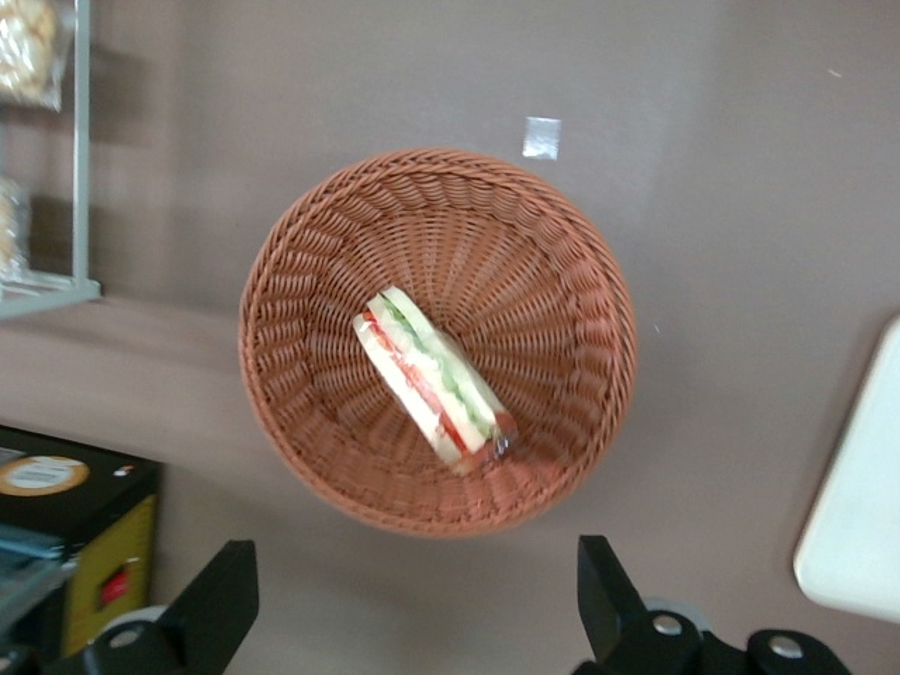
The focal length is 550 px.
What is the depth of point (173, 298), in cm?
46.7
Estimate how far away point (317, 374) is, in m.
0.461
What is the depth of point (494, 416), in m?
0.350
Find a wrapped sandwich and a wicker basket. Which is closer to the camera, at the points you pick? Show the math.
Wrapped sandwich: pixel (429, 381), depth ≈ 37.5 cm
Wicker basket: pixel (303, 269), depth ≈ 42.2 cm
Comparison: 37.5 < 42.2
Closer: wrapped sandwich
